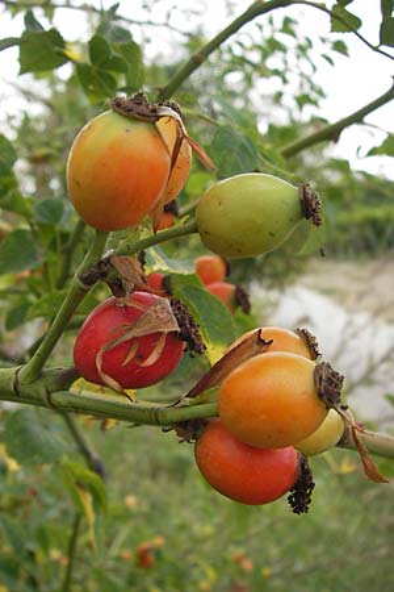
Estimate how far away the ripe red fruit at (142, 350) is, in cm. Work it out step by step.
Edge pixels: (74, 344), (184, 344)
True size: about 2.1 cm
Size in pixels = 184 - 74 = 110 px
Focal length: about 950 px
Depth = focal length * true size / size in pixels = 950 * 2.1 / 110 = 18.1 cm
